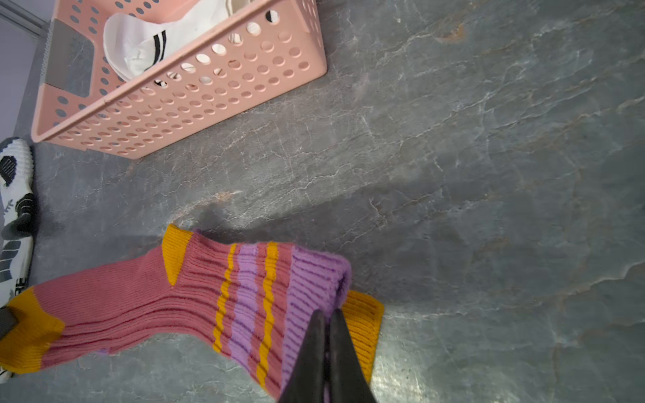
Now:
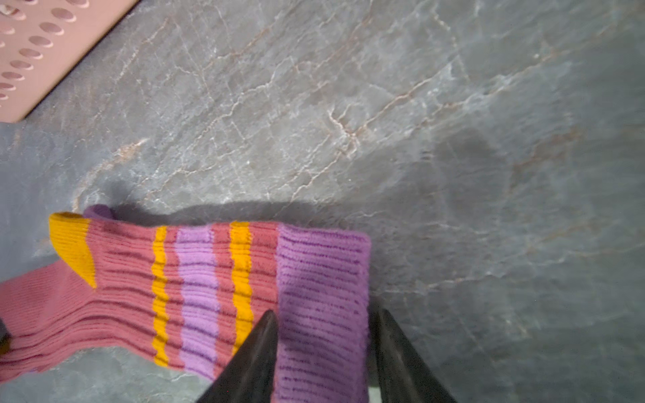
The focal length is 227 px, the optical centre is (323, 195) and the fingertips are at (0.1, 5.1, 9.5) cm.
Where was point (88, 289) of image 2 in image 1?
[166, 286]
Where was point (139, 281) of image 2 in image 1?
[214, 281]
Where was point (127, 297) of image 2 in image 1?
[201, 293]
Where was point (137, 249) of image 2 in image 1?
[217, 259]
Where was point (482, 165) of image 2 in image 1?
[456, 247]
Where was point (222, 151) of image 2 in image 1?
[296, 210]
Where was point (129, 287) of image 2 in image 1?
[204, 286]
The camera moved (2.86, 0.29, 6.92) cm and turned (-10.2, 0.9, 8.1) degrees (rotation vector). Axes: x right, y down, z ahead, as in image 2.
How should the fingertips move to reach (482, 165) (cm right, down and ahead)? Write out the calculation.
Same point in image 1: (456, 247)
Lens distortion: small
Without the rotation = (456, 247) rotated by (10.2, -0.9, -8.1) degrees = (452, 187)
Disparity in x = 452 - 482 = -30 px
Pixels from centre = 452 - 323 = 129 px
Depth = (focal length * move right - pixels from centre * move ahead) / disparity = (227 * 2.86 - 129 * 6.92) / (-30) = (649.22 - 892.68) / (-30) = -243.46 / (-30) = 8.1 cm
Right of the camera = (x - centre x) * depth / focal length = (482 - 323) * 8.1 / 227 = 5.7 cm
Down from the camera = (y - centre y) * depth / focal length = (165 - 195) * 8.1 / 227 = -1.1 cm
From the fingertips = (right, down, depth) - fingertips = (5.7, -1.1, 8.1) - (0.1, 5.1, 9.5) = (5.6, -6.2, -1.4) cm
Between the fingers? no
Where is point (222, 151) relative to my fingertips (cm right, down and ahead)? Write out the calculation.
Same point in image 1: (296, 210)
Lens distortion: small
Without the rotation = (296, 210) rotated by (10.2, -0.9, -8.1) degrees = (292, 174)
Disparity in x = 292 - 222 = 70 px
Pixels from centre = 292 - 323 = -31 px
Depth = (focal length * move right - pixels from centre * move ahead) / disparity = (227 * 2.86 - (-31) * 6.92) / 70 = (649.22 - (-214.52)) / 70 = 863.74 / 70 = 12.3 cm
Right of the camera: about -5.5 cm
Down from the camera: about -2.2 cm
From the fingertips = (right, down, depth) - fingertips = (-5.5, -2.2, 12.3) - (0.1, 5.1, 9.5) = (-5.6, -7.3, 2.8) cm
Between the fingers? no
